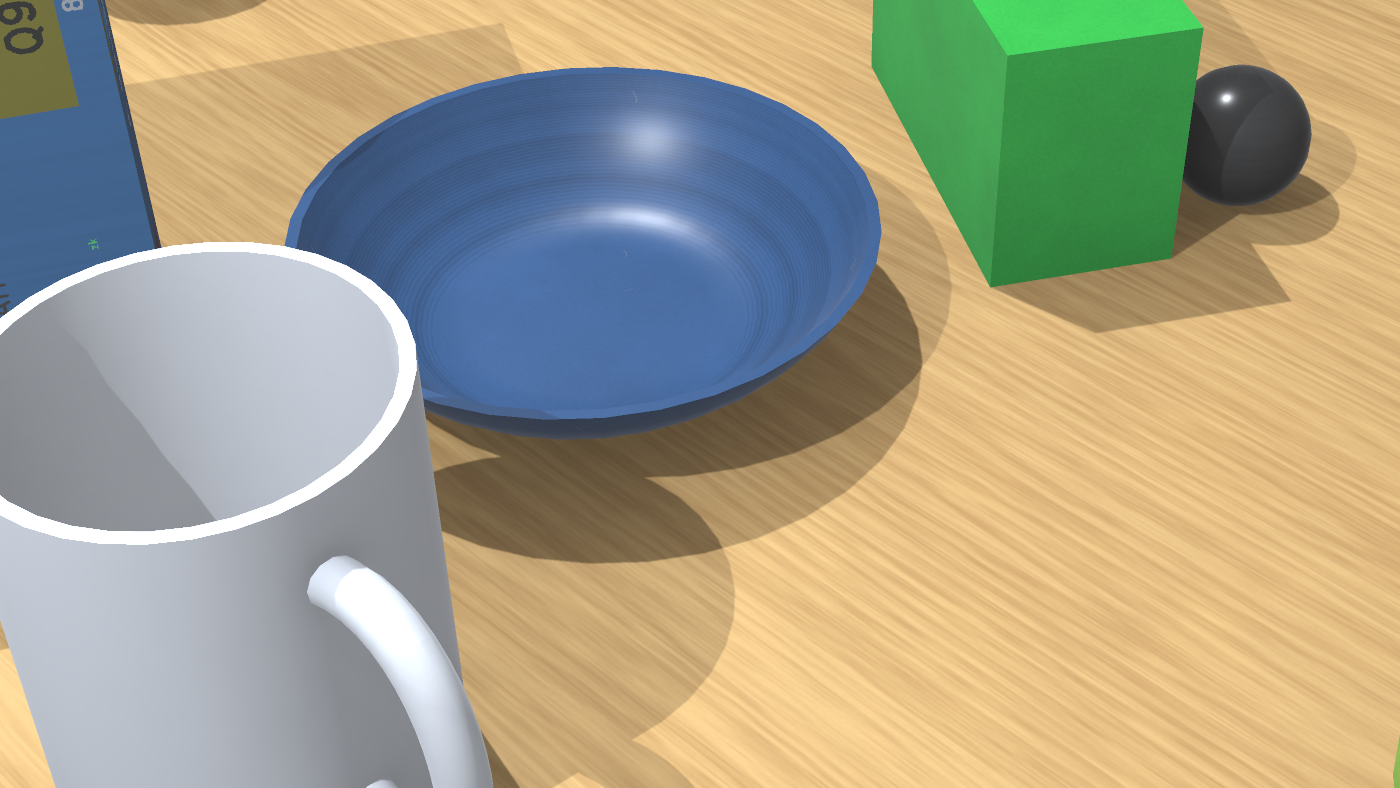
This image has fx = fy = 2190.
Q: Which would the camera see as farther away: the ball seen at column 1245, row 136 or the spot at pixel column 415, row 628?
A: Ranking the ball seen at column 1245, row 136 and the spot at pixel column 415, row 628 by depth, the farther comes out as the ball seen at column 1245, row 136.
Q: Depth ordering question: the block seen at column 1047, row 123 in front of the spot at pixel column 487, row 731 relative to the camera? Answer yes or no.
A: no
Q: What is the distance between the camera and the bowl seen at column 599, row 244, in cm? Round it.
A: The estimated depth of the bowl seen at column 599, row 244 from the camera is 57 cm.
